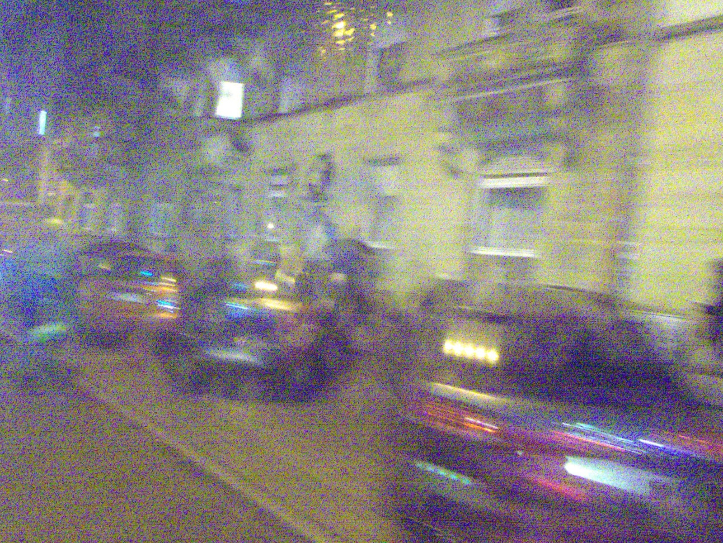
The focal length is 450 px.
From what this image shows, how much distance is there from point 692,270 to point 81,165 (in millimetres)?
24235

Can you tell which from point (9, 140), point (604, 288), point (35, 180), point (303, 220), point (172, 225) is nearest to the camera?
point (604, 288)

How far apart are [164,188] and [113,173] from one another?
9.52 ft

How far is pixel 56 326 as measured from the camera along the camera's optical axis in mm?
4635

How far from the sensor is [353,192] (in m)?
11.5

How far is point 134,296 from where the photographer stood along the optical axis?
6.43m

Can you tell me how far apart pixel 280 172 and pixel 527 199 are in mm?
7514

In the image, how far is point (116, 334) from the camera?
6.35 meters

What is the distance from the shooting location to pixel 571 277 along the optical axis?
7.96m

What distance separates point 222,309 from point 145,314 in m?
2.41

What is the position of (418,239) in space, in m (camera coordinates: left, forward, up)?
(-1.28, 10.13, 0.70)

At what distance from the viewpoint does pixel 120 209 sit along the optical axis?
67.6 feet

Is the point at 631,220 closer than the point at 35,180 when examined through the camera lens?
Yes

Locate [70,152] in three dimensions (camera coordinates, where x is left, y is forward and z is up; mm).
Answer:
(14142, 21880, 5540)

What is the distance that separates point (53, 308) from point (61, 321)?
18.9 inches

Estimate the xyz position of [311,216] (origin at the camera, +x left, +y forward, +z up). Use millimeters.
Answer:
(1437, 12851, 1494)

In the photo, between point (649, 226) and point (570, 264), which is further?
point (570, 264)

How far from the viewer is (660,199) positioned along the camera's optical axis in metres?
7.18

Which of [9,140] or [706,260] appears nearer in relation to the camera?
[706,260]

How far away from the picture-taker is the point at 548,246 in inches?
325

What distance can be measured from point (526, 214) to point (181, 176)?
13426mm

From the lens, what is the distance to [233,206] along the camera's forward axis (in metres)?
15.5

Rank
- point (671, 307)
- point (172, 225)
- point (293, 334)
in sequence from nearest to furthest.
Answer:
point (293, 334)
point (671, 307)
point (172, 225)
